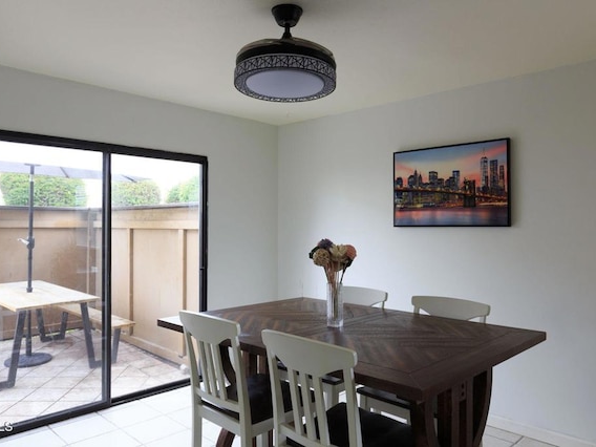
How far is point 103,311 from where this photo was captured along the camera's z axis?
344 centimetres

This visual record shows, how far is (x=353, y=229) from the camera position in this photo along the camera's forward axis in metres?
3.98

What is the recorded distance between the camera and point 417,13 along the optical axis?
216cm

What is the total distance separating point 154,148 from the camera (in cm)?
368

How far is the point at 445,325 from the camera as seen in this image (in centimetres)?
228

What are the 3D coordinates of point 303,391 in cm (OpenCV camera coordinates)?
(2, 61, 166)

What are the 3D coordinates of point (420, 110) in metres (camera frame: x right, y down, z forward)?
(0.95, -0.88, 3.53)

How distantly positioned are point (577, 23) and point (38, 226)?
345 cm

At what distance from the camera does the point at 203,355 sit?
7.10 ft

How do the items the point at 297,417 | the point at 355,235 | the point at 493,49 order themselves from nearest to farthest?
the point at 297,417 < the point at 493,49 < the point at 355,235

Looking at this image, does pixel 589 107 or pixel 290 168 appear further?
pixel 290 168

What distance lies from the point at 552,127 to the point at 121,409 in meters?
3.57

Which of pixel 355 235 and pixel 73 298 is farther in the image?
pixel 355 235

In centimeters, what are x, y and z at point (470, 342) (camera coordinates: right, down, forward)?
(74, 51, 194)

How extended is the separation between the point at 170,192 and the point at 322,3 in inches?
90.3

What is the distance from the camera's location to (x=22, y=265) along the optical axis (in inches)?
122

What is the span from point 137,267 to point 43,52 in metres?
1.69

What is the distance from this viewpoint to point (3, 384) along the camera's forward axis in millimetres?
3011

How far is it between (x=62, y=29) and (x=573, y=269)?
10.5 feet

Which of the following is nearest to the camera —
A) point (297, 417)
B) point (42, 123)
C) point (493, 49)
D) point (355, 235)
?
point (297, 417)

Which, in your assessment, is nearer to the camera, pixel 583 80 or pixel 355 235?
pixel 583 80

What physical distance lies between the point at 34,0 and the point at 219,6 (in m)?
0.83

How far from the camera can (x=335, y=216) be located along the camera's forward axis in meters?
4.13
